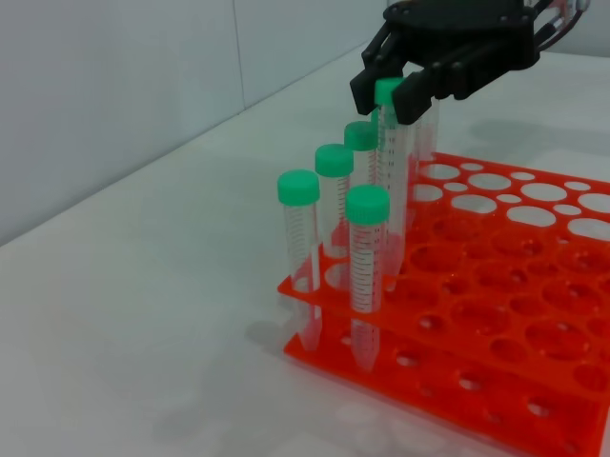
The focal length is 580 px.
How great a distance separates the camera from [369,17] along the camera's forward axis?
88.9 cm

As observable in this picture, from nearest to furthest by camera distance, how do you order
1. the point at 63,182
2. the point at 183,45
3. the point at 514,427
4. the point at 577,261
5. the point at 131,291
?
the point at 514,427
the point at 577,261
the point at 131,291
the point at 63,182
the point at 183,45

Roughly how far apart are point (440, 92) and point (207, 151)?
0.326 metres

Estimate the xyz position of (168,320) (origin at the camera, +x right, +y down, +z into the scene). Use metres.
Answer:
(-0.082, 0.056, 0.365)

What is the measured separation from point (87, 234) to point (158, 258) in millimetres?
74

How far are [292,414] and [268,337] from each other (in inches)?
2.33

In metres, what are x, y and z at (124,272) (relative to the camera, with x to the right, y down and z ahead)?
(-0.123, 0.029, 0.411)

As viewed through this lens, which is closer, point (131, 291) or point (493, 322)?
point (493, 322)

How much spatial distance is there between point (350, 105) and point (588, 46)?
0.385 meters

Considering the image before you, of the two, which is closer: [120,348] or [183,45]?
[120,348]

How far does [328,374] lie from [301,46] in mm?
535

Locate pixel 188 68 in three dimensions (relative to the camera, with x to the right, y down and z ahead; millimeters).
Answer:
(-110, -164, 584)

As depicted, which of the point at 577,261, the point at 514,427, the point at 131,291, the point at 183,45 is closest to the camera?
the point at 514,427

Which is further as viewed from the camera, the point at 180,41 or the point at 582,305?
the point at 180,41

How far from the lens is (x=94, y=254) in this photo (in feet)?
1.419

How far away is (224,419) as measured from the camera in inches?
11.74

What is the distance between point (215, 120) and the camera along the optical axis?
0.641m

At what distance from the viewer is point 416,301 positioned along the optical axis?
30.1 centimetres

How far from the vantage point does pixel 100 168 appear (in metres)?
0.524

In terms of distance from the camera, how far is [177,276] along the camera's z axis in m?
0.403

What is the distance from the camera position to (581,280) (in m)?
0.303

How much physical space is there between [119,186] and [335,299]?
0.304m

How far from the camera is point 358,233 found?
259 millimetres
